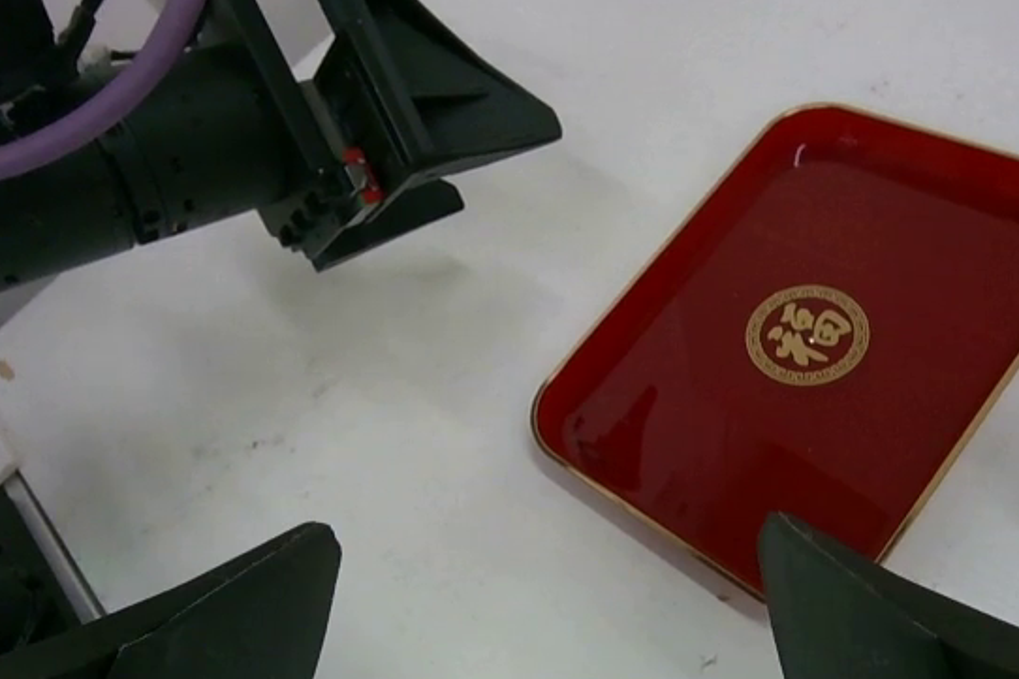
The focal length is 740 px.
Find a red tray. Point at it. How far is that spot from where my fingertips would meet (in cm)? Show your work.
Where the fingertips would meet: at (546, 535), depth ≈ 14.9 cm
Red tray: at (803, 358), depth ≈ 33.9 cm
Forward = object depth - fingertip depth = 33.9 - 14.9 = 19.0 cm
Right of the fingertips ≈ 11.2 cm
Down from the fingertips ≈ -5.6 cm
Straight-line distance = √(forward² + right² + down²) = √(19.0² + 11.2² + (-5.6)²) = 22.8 cm
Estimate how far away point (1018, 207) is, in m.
0.341
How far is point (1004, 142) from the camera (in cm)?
36.4
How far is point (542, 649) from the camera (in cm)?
31.2
